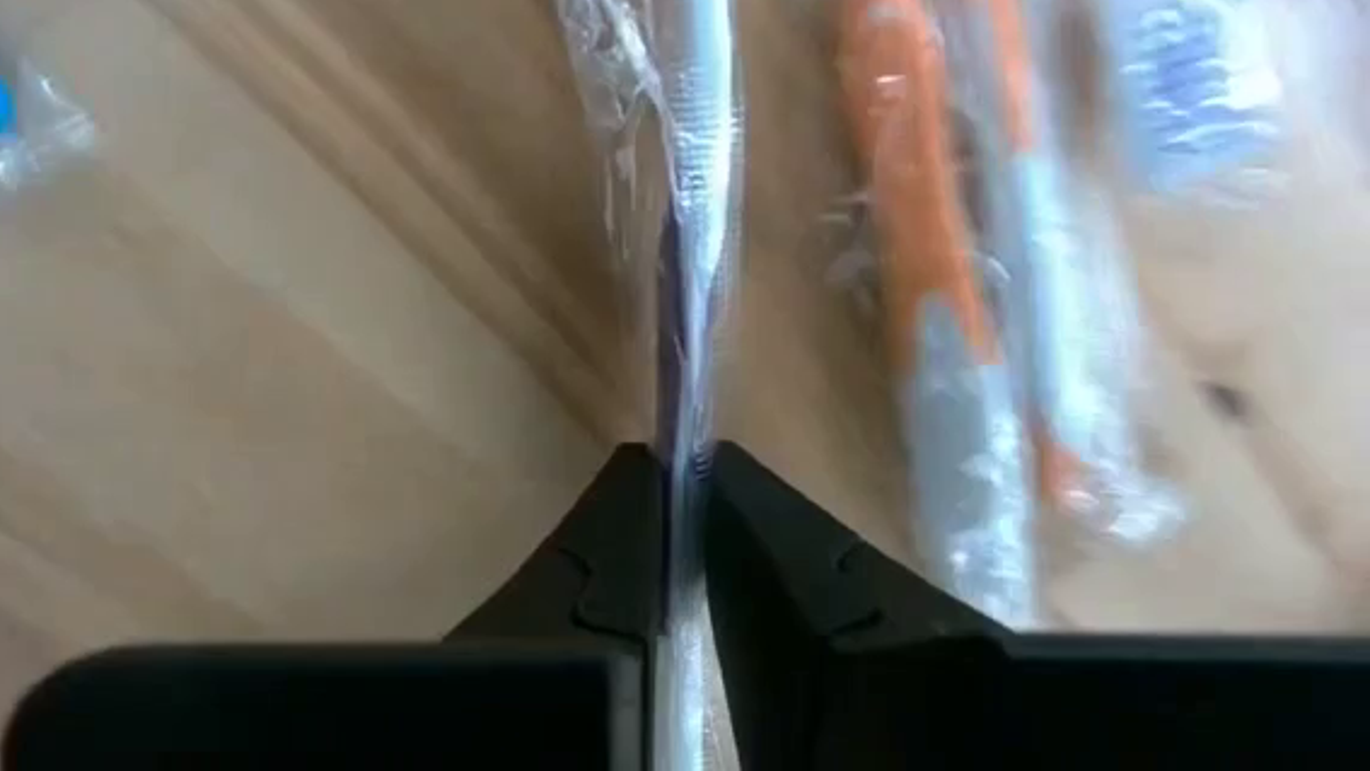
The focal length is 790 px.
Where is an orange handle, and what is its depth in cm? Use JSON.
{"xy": [890, 49], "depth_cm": 10.4}
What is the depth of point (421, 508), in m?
0.111
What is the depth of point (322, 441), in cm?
10.5
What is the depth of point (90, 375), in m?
0.096
